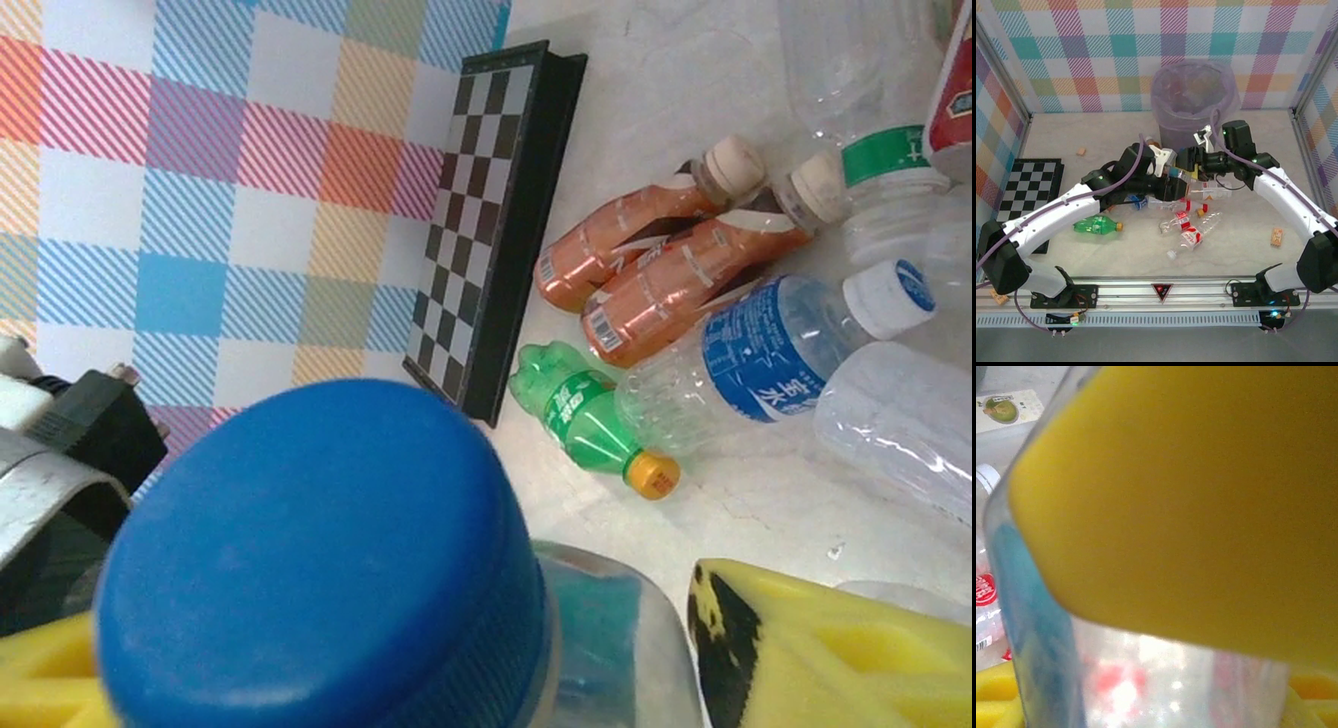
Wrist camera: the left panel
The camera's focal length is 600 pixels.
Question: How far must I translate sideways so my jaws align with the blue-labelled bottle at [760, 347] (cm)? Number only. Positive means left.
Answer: -12.6

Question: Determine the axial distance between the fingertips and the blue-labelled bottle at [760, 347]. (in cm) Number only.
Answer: 18.0

